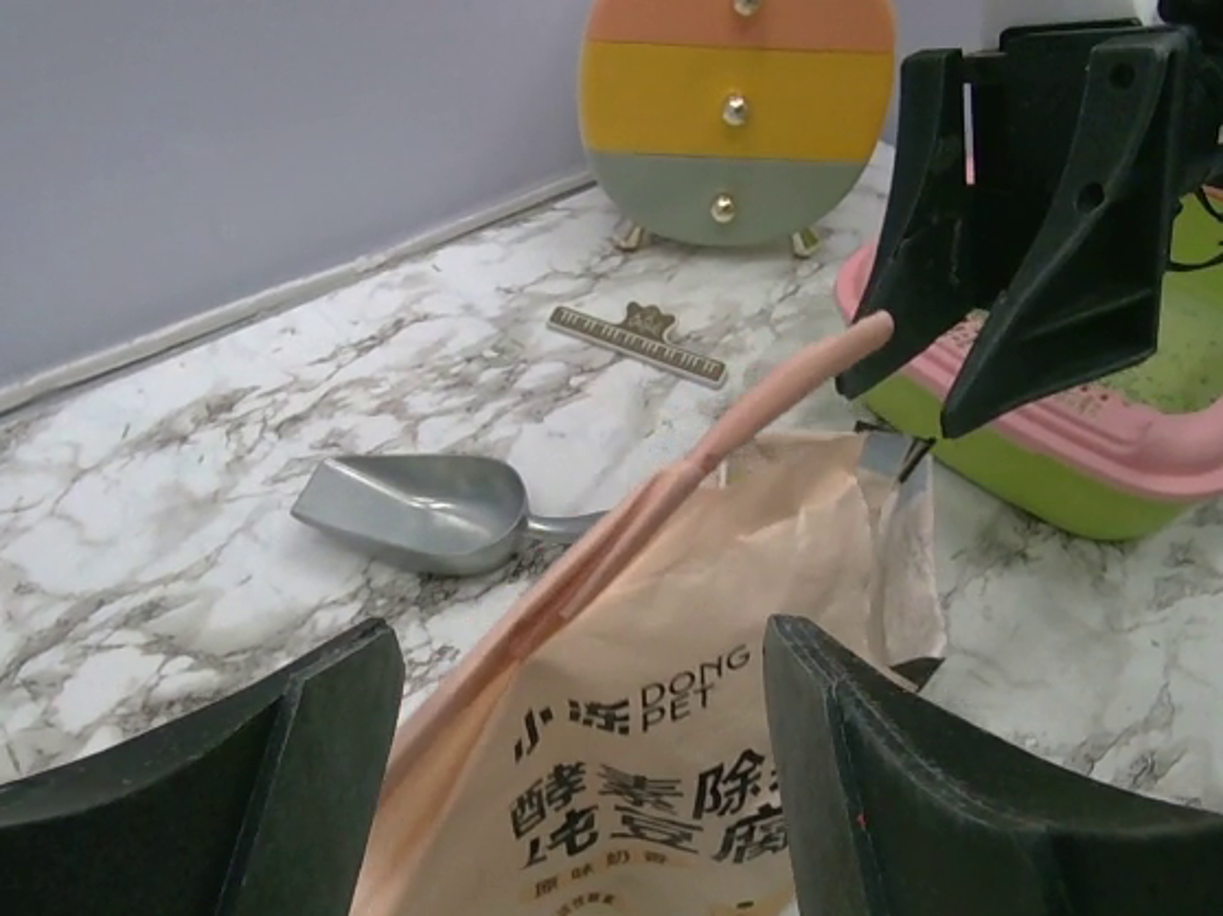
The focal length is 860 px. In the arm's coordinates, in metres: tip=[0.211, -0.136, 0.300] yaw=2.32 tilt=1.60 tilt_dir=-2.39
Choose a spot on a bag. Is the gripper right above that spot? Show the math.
Bag: pixel (577, 855)
Where the gripper would land: (587, 895)
Error right in the picture ≈ -0.003 m
Error up in the picture ≈ 0.004 m
Picture right, in the arm's axes = (cos(yaw), sin(yaw)) = (cos(2.32), sin(2.32)) = (-0.681, 0.732)
Picture up, in the arm's axes = (-sin(yaw), cos(yaw)) = (-0.732, -0.681)
Move = error right × picture right + error up × picture up = -0.003 × (-0.681, 0.732) + 0.004 × (-0.732, -0.681) = (-0.001, -0.005) m
New position = tip + move = (0.211, -0.136) + (-0.001, -0.005) = (0.210, -0.141) m
Length of the move = √((-0.001)² + (-0.005)²) = 0.005 m
Lined up (within 0.02 m)? 0.005 < 0.02, so yes
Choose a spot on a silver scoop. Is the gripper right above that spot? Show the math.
Silver scoop: pixel (441, 516)
Where the gripper would land: (587, 895)
Error right in the picture ≈ -0.097 m
Error up in the picture ≈ 0.275 m
Picture right, in the arm's axes = (cos(yaw), sin(yaw)) = (cos(2.32), sin(2.32)) = (-0.681, 0.732)
Picture up, in the arm's axes = (-sin(yaw), cos(yaw)) = (-0.732, -0.681)
Move = error right × picture right + error up × picture up = -0.097 × (-0.681, 0.732) + 0.275 × (-0.732, -0.681) = (-0.135, -0.258) m
New position = tip + move = (0.211, -0.136) + (-0.135, -0.258) = (0.076, -0.394) m
Length of the move = √((-0.135)² + (-0.258)²) = 0.291 m
Lined up (within 0.02 m)? 0.291 ≥ 0.02, so no
